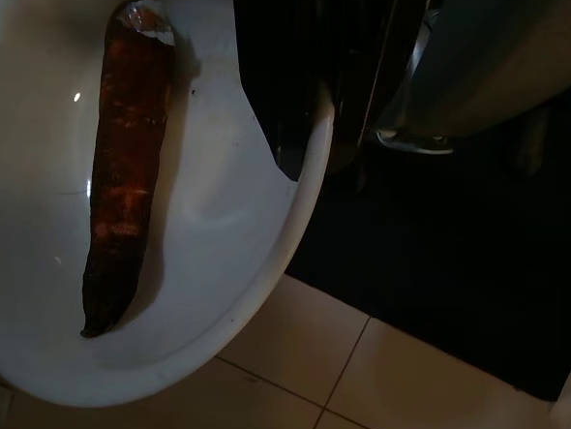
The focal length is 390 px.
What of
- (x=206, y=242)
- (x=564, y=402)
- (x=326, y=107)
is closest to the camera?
(x=326, y=107)

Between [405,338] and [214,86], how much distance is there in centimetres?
63.4

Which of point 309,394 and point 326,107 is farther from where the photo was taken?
point 309,394

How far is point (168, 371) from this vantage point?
89 millimetres

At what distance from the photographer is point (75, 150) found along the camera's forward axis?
0.162 metres

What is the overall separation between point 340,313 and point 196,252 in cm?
58.6

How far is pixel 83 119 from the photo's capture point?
0.539ft

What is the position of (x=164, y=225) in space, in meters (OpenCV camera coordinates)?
(-0.045, 0.004, 0.142)

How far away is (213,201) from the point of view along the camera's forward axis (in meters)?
0.124

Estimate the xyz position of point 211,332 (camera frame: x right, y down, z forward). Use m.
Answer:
(-0.015, 0.025, 0.080)

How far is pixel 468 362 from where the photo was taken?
0.661 m

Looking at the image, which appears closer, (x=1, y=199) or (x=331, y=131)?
(x=331, y=131)

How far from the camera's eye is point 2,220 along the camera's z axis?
5.67 inches

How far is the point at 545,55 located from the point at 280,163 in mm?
145

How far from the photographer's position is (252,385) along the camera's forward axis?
0.694 metres

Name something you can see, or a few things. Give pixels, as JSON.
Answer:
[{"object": "smooth white plate", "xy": [210, 296]}]

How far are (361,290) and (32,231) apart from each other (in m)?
0.588

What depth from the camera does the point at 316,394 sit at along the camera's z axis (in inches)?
27.00
